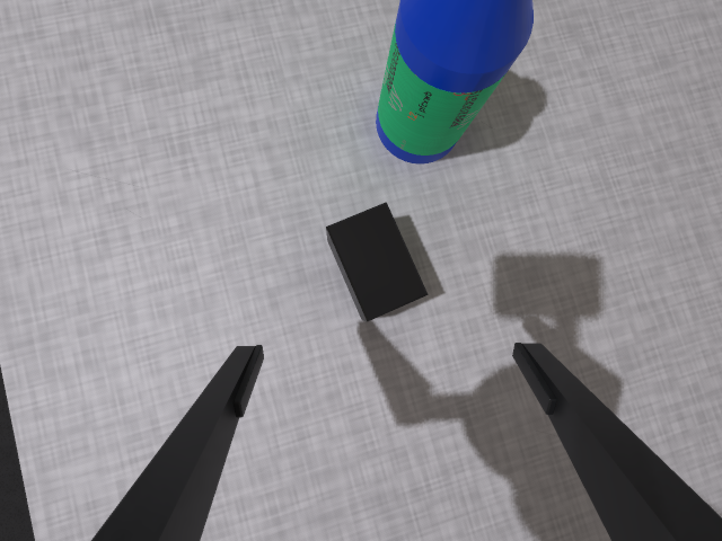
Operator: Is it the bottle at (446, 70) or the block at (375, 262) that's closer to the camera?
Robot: bottle
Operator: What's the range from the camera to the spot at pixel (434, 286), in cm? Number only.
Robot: 26.2
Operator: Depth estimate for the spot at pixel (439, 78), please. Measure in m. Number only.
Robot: 0.175
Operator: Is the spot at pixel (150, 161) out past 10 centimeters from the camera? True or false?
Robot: True
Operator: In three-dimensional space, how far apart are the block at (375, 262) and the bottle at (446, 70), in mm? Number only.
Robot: 100
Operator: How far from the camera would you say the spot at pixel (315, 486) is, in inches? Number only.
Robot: 9.6
